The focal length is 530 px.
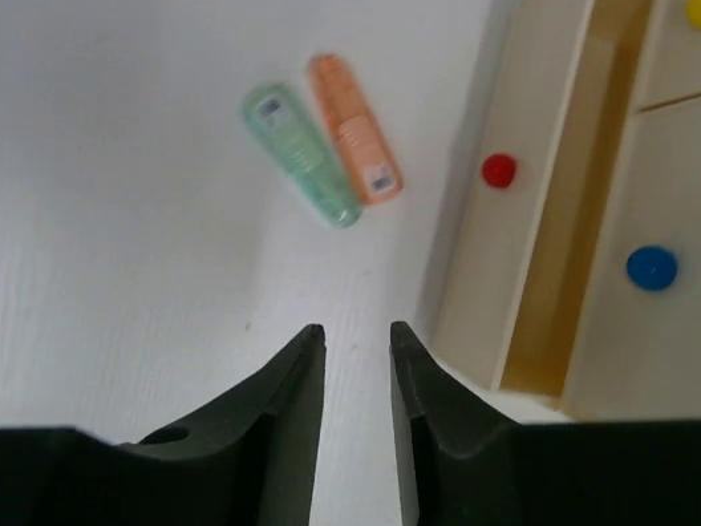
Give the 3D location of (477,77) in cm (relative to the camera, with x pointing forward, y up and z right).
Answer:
(31.3, 11.2, 7.7)

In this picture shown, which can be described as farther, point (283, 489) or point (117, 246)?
point (117, 246)

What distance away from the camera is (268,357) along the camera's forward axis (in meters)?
0.295

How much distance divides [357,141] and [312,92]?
3.7 cm

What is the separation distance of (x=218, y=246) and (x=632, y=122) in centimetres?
21.8

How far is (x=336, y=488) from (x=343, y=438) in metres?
0.030

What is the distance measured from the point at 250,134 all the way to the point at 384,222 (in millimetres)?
89

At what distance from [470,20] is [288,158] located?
0.462 feet

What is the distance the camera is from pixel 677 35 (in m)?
0.228

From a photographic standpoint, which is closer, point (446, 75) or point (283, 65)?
point (283, 65)

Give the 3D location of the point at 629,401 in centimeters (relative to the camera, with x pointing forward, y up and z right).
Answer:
(21.2, -5.8, 11.7)

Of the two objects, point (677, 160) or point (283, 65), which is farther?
point (283, 65)

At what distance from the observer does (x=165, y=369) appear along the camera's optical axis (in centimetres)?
28.3

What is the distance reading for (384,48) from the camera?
0.978 ft

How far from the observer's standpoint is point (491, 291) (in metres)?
0.264

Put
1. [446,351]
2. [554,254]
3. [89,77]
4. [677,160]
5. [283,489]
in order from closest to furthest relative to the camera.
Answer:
[283,489]
[677,160]
[89,77]
[446,351]
[554,254]

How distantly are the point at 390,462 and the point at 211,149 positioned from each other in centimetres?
21.0

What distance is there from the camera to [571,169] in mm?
331

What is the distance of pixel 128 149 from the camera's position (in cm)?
27.1

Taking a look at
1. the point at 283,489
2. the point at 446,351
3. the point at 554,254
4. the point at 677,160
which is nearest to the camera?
the point at 283,489

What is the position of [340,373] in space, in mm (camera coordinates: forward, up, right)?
(306, -65, -6)

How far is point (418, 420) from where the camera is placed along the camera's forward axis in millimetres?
80

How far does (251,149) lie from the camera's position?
285mm
